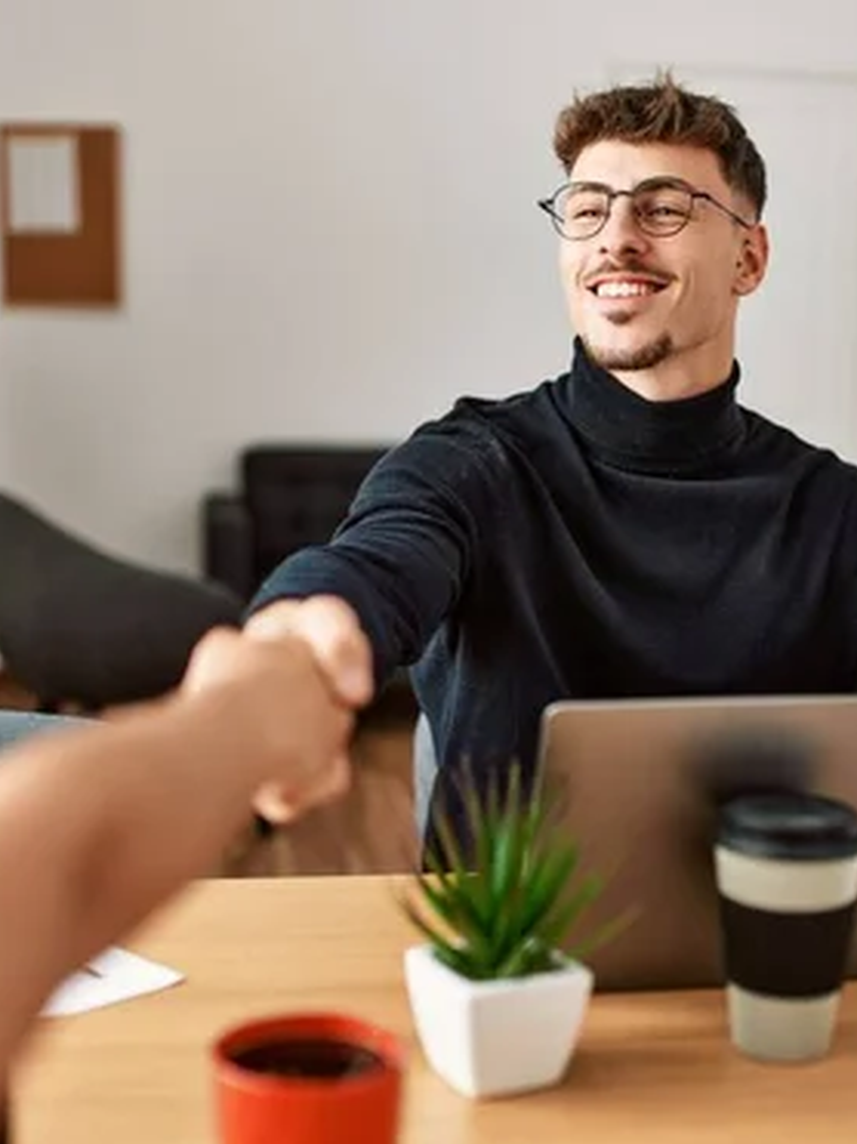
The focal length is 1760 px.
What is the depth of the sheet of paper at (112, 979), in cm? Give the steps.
Opposite edges: (42, 1013), (181, 973)
Real size ≈ 10.1 cm
Apparent size = sqrt((181 - 42)^2 + (1013 - 973)^2) = 145 px
Distance from the camera = focal length * real size / apparent size = 1760 * 10.1 / 145 = 122.6 cm
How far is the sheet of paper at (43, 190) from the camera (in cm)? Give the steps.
Opposite edges: (42, 135), (42, 234)
Real size ≈ 35.2 cm
Apparent size = 234 - 135 = 99 px
Distance from the camera = focal length * real size / apparent size = 1760 * 35.2 / 99 = 625.8 cm
